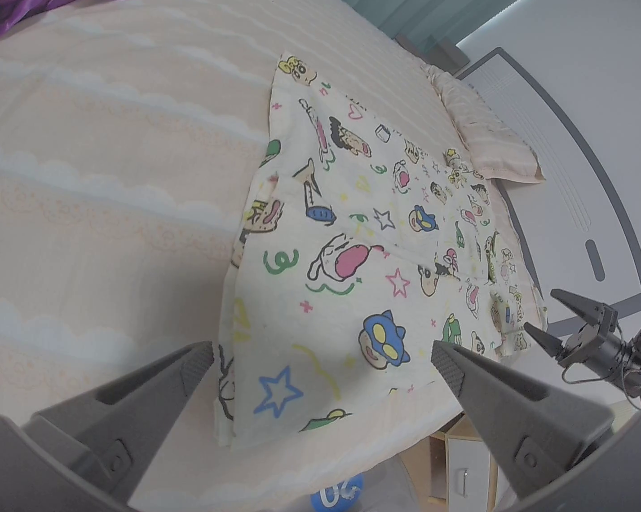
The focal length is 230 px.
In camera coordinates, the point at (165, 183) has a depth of 0.114 metres.
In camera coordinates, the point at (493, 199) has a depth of 0.704 metres.
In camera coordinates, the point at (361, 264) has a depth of 0.164 metres.
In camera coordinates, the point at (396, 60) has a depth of 0.634 metres.
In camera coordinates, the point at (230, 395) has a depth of 0.088 metres.
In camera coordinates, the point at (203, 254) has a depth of 0.117 metres.
